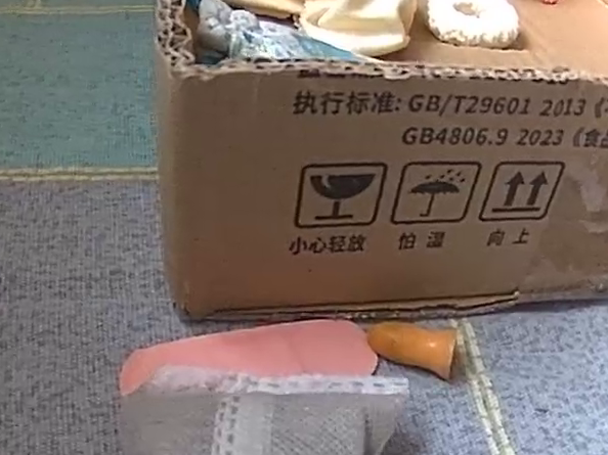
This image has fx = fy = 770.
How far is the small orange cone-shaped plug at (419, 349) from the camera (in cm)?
20.4
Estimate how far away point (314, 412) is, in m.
0.15
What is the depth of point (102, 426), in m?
0.18
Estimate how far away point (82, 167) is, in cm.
24.9
